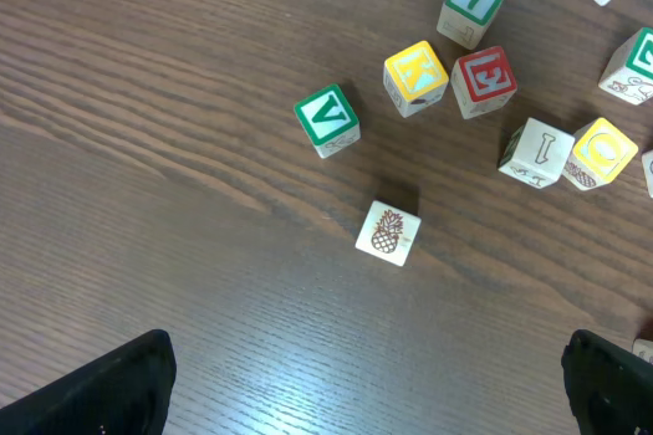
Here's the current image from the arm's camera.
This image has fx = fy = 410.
Left or right: which way does the yellow cube @ (603, 151) travel to reach the block @ (416, 76) in this shot?
A) left B) right
Answer: A) left
With the block @ (416, 76) as the fixed target, is the yellow cube @ (603, 151) moved down or up in the image?
A) down B) up
Answer: B) up
Does 400 millimetres of forward motion undershoot the block @ (416, 76), in terms of where the gripper's fingertips end up?
A) No B) Yes
Answer: A) No
